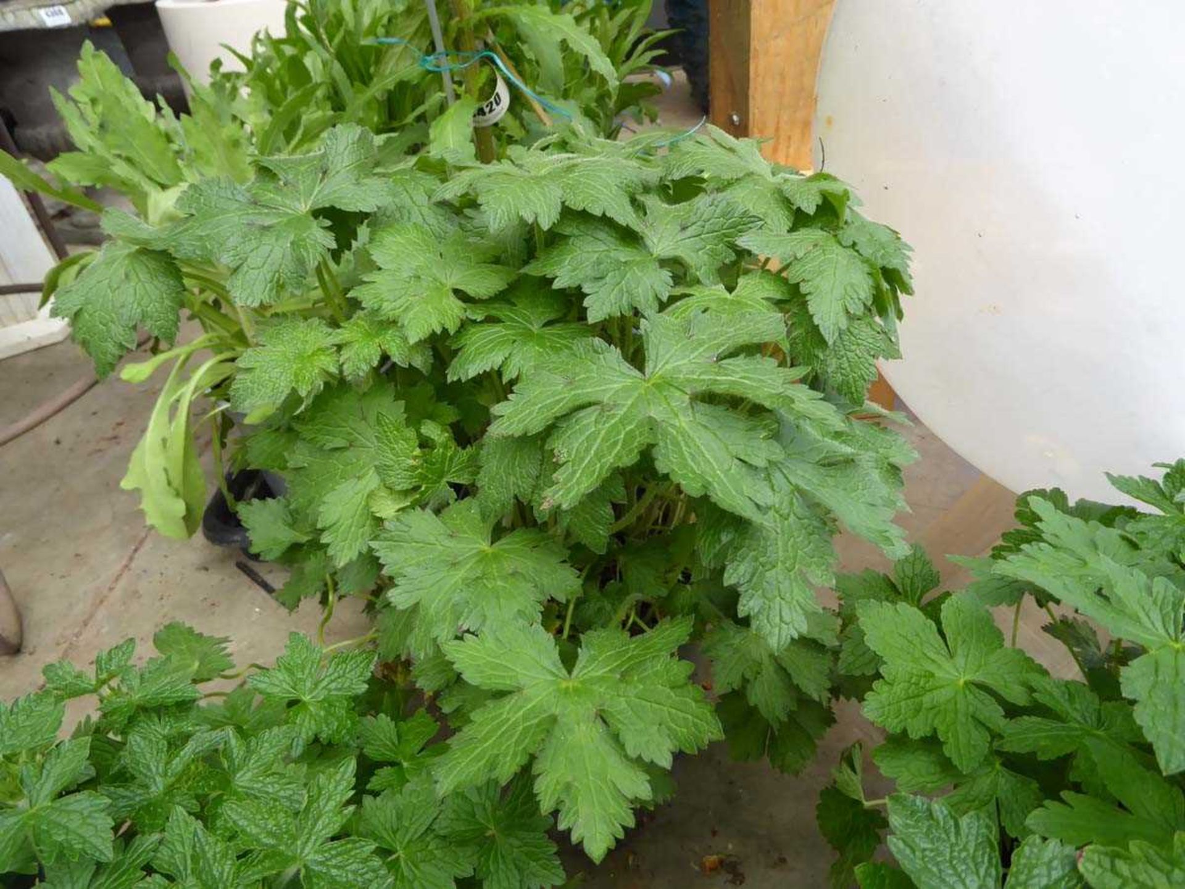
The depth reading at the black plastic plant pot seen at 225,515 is 117 centimetres.
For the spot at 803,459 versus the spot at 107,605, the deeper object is the spot at 107,605.
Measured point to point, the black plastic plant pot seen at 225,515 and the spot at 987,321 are 84 centimetres apart.
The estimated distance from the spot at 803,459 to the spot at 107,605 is 88 centimetres.
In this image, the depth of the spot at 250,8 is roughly 144 centimetres.
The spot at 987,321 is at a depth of 80 centimetres.
